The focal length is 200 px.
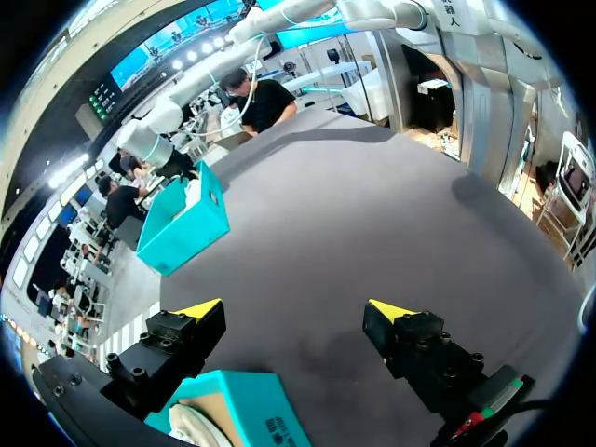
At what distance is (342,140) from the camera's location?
64.6 centimetres

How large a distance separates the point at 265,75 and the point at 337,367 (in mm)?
6935

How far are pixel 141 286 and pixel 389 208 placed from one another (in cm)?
293.5

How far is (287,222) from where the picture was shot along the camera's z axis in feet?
1.619

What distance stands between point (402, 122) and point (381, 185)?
1860 millimetres

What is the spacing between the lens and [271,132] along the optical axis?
3.163 feet

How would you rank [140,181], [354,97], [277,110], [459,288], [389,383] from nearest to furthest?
[389,383] < [459,288] < [277,110] < [354,97] < [140,181]

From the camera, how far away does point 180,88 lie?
0.423 m

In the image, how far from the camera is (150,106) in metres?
3.997

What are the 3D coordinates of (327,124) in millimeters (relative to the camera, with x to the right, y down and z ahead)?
(139, -460, 780)

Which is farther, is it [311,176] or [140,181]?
[140,181]

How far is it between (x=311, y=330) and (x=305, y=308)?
0.141ft

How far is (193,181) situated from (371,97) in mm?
1899

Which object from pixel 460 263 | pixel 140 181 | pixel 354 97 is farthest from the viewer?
pixel 140 181

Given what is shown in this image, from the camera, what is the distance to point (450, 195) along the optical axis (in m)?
0.347

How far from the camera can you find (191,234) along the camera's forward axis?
0.510 meters

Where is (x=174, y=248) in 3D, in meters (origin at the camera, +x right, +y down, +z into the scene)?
(-0.364, 0.060, 0.510)

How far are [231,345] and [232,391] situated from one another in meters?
0.190

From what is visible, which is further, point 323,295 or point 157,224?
point 157,224

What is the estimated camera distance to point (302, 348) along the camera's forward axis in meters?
0.291

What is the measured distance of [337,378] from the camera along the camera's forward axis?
0.238 m

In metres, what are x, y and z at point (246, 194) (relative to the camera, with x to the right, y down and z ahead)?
(-0.170, -0.117, 0.655)
